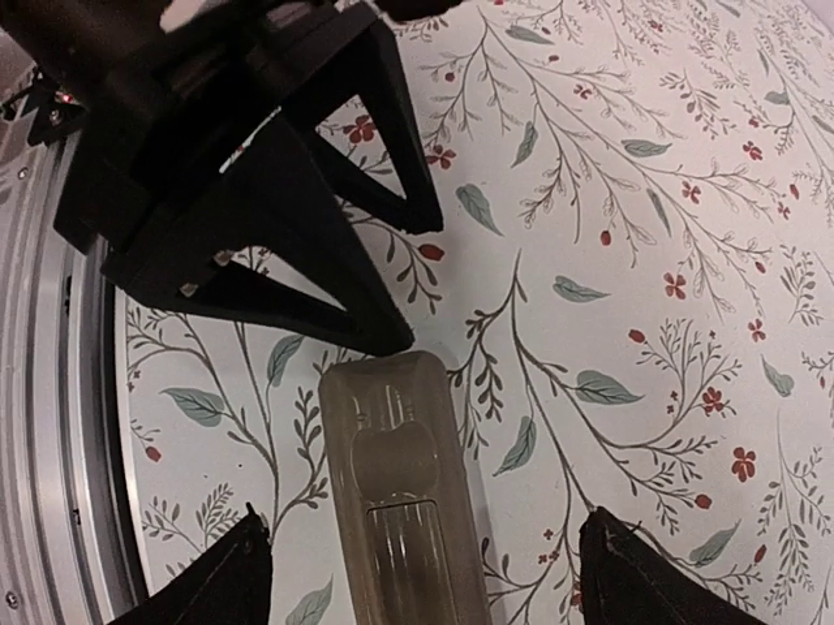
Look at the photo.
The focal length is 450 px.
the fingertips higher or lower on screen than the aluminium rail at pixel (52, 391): lower
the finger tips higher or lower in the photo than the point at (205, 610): higher
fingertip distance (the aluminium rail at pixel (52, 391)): 210 millimetres
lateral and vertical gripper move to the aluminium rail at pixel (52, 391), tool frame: left 193 millimetres, down 26 millimetres
